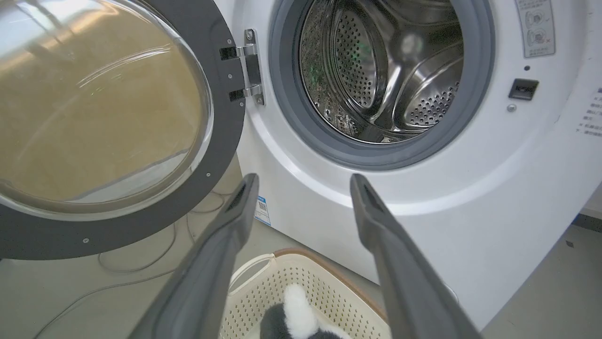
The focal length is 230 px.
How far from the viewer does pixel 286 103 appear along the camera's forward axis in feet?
1.498

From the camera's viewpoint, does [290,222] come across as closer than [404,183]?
No

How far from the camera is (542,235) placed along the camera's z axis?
0.284 m

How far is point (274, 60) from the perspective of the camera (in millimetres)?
425

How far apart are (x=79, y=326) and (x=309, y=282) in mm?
555

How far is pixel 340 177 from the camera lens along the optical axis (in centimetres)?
46.2

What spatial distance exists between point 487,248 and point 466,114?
0.672ft

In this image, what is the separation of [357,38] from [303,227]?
55.9cm

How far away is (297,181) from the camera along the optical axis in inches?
20.39

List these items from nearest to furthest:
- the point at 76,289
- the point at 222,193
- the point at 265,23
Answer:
the point at 265,23 → the point at 76,289 → the point at 222,193

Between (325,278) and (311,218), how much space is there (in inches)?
5.54

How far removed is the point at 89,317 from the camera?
0.529 m

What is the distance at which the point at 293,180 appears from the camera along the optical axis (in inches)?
20.58

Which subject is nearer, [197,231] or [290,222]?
[290,222]

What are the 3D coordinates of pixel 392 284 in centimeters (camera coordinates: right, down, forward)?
(2.6, 3.3, 6.6)

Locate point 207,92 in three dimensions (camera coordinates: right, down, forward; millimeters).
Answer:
(-166, -132, 412)

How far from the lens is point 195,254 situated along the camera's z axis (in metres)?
0.069

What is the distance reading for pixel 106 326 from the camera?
0.511 meters

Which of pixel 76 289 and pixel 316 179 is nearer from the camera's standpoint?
pixel 316 179

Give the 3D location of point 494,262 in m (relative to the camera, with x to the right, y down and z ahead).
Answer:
(0.293, 0.144, 0.339)

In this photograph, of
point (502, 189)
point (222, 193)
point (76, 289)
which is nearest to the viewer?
point (502, 189)

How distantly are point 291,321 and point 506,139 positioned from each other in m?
0.410

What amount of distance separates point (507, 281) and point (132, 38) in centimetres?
66.3
